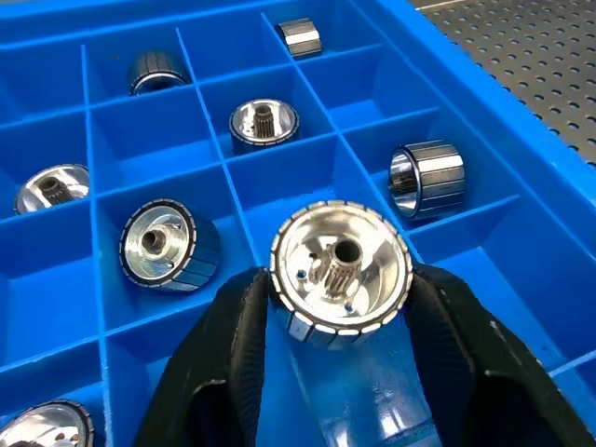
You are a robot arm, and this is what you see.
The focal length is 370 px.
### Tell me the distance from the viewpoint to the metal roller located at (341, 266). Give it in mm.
It's 100 mm away.

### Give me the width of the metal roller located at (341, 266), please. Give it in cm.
I'd estimate 3.9 cm.

